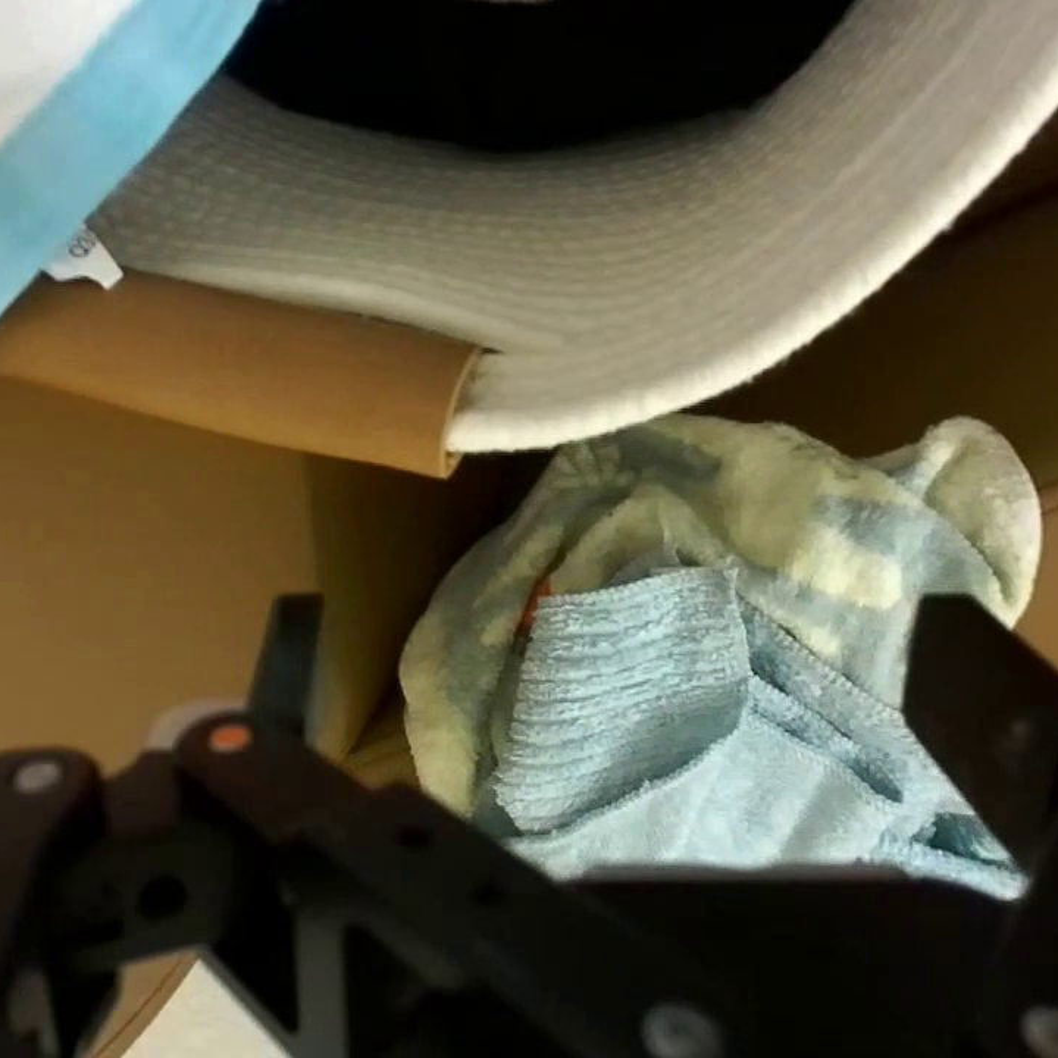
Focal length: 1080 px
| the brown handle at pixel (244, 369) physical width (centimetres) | 3.5 |
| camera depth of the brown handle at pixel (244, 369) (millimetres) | 249 |
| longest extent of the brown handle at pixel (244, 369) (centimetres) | 11.1 |
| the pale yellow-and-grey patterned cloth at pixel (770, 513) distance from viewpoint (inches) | 13.5 |
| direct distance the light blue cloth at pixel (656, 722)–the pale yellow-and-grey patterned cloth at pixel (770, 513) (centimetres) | 7.7 |
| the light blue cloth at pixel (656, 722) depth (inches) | 13.8 |
